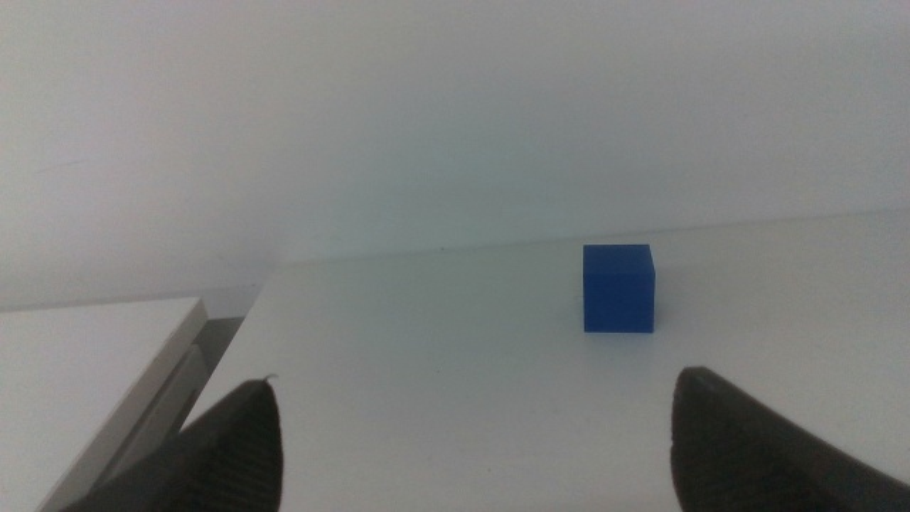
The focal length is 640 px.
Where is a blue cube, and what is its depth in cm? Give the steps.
Position in the image: (619, 288)
Opposite edges: (619, 245), (619, 332)
Size in the image = 332 - 245 = 87 px
Real size: about 6.9 cm
Distance = focal length * real size / size in the image = 640 * 6.9 / 87 = 50.8 cm
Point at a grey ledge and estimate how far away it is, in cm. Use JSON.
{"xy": [113, 371], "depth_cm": 51.3}
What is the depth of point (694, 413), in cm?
10.8
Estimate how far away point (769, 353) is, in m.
0.446
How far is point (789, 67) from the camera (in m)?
0.585
